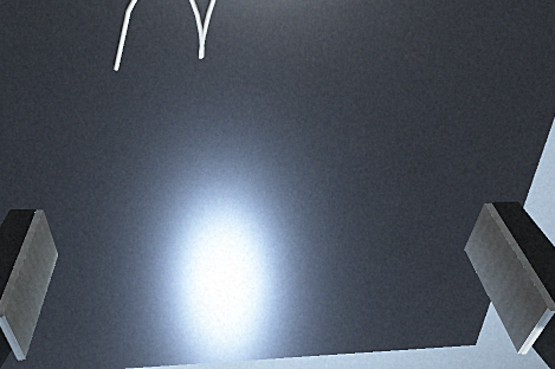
> Is it a move to the right to line the TCP up with the point at 51,199? Reply YES or NO.
NO
> how far do I still have to push forward to be even with the point at 51,199
I need it in cm.
Approximately 27.6 cm.
> how far ahead along the gripper direction is the point at 221,51
I need it in cm.
About 27.5 cm along the axis.
> How far is the point at 524,168 displaced sideways from the gripper fingers? I need it in cm.
28.3 cm to the right or so.
